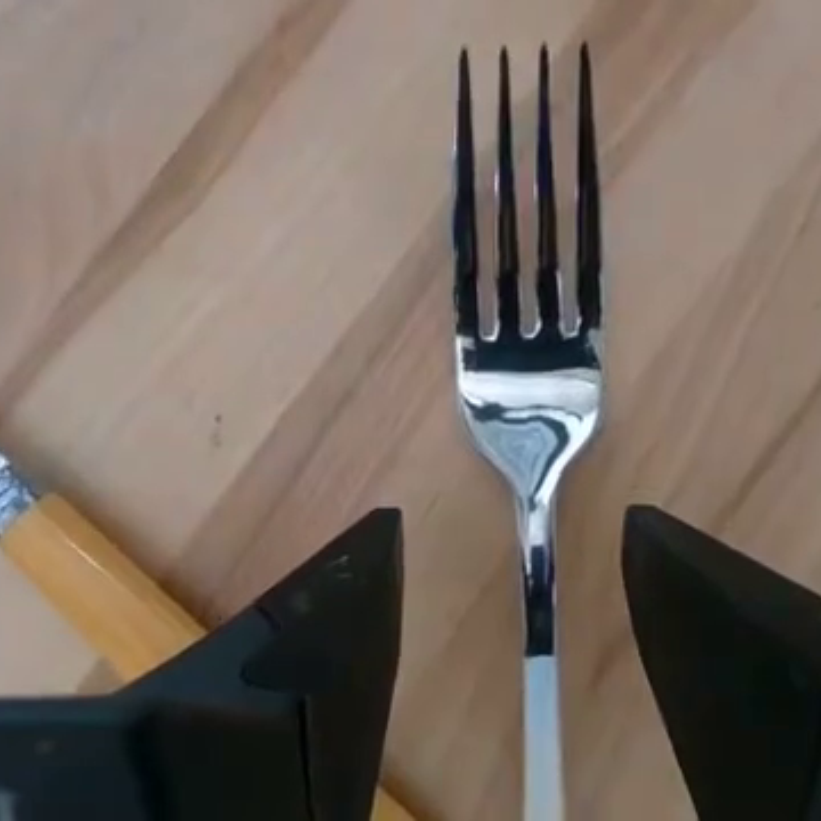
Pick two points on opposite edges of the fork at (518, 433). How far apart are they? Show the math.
Physical size: about 2.0 cm
Edges: (470, 435), (593, 432)
Size in the image = sqrt((593 - 470)^2 + (435 - 432)^2) = 123 px
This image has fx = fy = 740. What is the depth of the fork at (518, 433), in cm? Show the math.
Depth = focal length * physical size / size in the image = 740 * 2.0 / 123 = 12.0 cm
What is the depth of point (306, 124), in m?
0.134
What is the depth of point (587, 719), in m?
0.124
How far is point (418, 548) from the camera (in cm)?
12.8
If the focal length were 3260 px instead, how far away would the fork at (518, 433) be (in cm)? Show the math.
Depth = focal length * physical size / size in the image = 3260 * 2.0 / 123 = 53.0 cm
